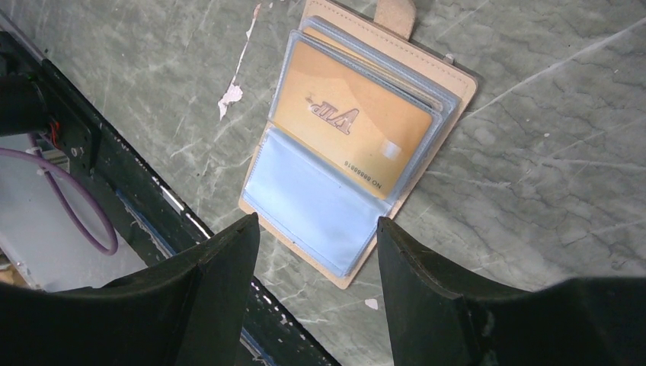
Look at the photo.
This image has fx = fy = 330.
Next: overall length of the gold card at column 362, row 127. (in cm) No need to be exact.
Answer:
9
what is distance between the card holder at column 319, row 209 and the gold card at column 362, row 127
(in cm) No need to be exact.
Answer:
6
